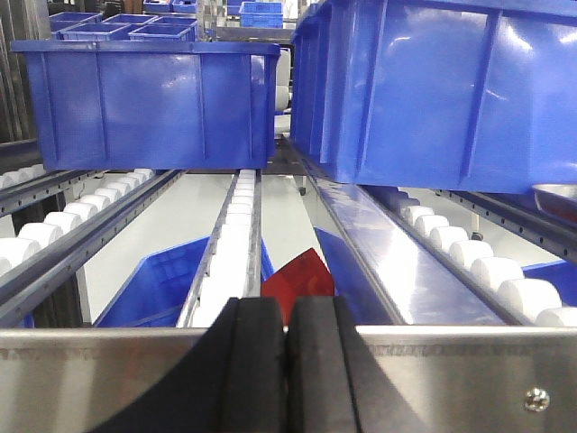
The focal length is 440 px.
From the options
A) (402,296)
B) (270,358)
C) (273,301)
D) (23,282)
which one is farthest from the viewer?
(23,282)

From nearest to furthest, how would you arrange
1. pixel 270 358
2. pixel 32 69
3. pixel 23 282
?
pixel 270 358, pixel 23 282, pixel 32 69

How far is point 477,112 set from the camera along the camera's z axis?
410 millimetres

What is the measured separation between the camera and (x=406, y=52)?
15.34 inches

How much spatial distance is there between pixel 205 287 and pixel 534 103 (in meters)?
0.343

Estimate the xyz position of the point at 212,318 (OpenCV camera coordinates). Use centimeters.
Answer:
(-3.0, 5.8, 21.3)

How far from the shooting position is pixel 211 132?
24.71 inches

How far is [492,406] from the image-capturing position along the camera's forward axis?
0.136 metres

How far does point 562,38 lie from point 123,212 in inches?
17.56

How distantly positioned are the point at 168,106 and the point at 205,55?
8.5 centimetres

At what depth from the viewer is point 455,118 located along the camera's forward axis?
16.28 inches

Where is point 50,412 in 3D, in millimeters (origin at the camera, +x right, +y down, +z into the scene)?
(-70, 67, 139)

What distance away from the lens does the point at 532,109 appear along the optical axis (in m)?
0.408

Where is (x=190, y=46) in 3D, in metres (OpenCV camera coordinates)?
(-0.111, -0.195, 0.584)

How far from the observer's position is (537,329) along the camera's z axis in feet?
0.444

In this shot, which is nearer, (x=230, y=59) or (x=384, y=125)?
(x=384, y=125)

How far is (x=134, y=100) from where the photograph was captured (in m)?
0.604

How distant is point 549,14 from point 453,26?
0.237ft

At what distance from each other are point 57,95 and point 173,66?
0.161m

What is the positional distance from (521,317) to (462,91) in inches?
9.39

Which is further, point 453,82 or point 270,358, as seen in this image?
point 453,82

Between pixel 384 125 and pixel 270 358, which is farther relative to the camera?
pixel 384 125

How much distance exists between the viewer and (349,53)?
0.392 metres
